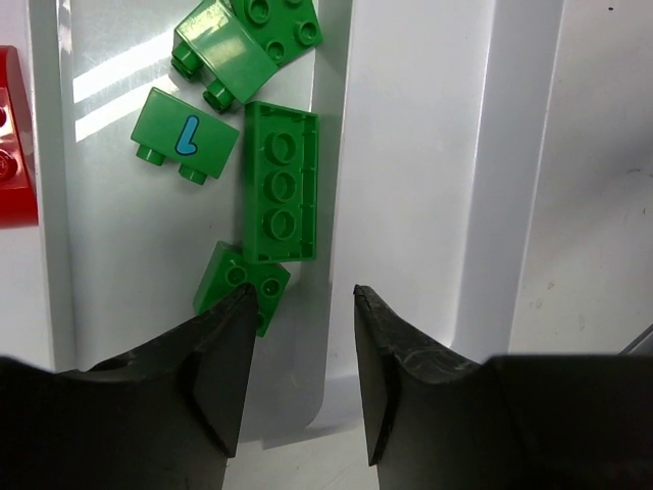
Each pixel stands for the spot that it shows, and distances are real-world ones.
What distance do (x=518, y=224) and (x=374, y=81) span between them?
0.333 feet

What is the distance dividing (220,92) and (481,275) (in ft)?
0.558

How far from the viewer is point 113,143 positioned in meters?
0.157

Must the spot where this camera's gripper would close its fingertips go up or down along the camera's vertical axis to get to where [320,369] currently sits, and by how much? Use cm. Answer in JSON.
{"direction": "down", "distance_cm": 3.7}

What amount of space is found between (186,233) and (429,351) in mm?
125

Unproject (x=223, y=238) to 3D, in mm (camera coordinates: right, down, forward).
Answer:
(-43, -5, 182)

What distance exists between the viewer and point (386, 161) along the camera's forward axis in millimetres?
205

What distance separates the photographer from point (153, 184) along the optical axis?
0.166 m

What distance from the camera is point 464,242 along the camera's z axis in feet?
0.778

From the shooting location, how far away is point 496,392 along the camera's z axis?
40mm

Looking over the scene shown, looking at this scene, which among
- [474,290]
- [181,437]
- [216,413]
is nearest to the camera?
[181,437]

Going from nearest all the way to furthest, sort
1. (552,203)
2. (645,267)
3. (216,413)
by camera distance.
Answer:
1. (216,413)
2. (552,203)
3. (645,267)

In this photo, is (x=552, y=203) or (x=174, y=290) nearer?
(x=174, y=290)

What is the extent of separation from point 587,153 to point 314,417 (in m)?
0.240

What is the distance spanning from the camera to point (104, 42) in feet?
0.487

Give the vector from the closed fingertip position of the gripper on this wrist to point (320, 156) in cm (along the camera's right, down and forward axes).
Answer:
(0.6, -5.6, 2.2)

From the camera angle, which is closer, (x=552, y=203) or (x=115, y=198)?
(x=115, y=198)

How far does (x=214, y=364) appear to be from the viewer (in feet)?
0.322

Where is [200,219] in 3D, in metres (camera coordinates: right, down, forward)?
(-0.052, -0.013, 0.176)

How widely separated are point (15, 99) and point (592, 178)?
0.316m

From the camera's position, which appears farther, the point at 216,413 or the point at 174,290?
the point at 174,290

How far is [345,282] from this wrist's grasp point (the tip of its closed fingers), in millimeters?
66

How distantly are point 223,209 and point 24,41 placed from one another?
92mm

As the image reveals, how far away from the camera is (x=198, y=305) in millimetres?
170

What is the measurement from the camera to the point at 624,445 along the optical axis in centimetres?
3.0

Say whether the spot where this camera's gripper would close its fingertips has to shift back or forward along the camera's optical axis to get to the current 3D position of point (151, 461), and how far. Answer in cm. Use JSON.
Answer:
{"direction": "back", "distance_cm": 8.3}

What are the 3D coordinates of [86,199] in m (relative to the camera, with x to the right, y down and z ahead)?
(-0.092, -0.020, 0.158)
